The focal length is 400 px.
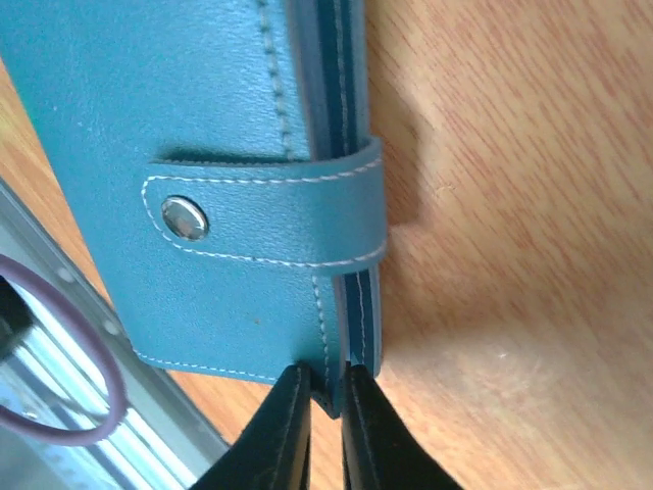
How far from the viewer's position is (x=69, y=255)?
144 millimetres

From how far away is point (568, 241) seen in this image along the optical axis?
0.231 ft

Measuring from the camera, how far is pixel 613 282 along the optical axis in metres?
0.070

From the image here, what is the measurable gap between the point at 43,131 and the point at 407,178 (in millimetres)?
74

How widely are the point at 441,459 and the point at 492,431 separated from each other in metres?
0.020

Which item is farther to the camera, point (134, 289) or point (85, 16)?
point (134, 289)

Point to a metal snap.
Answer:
[185,217]

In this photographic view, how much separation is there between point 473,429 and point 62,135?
11.4cm

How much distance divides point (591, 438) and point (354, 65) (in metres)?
0.091

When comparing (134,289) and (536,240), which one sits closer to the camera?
(536,240)

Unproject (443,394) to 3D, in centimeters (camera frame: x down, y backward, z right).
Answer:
(3.7, -9.8, 2.9)

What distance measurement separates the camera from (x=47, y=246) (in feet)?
0.484

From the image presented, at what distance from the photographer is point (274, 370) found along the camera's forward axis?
3.56 inches

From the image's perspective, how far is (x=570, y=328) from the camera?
77 millimetres

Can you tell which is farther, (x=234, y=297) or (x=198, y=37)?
(x=234, y=297)

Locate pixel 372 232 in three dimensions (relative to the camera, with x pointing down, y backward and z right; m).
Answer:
(-0.002, -0.072, 0.009)

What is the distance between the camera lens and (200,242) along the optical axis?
0.256 feet

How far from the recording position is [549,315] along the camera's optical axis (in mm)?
78
